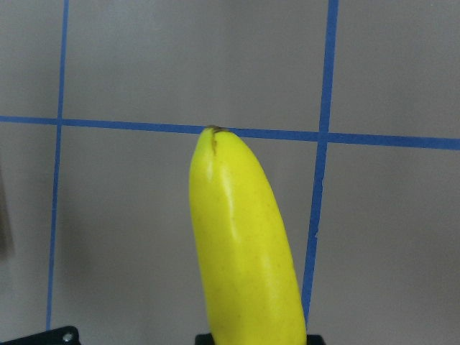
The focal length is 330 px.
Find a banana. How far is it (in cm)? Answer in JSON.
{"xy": [245, 258], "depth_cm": 13.7}
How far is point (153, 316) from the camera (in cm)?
44.5
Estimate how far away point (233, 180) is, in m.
0.14
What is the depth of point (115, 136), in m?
0.47
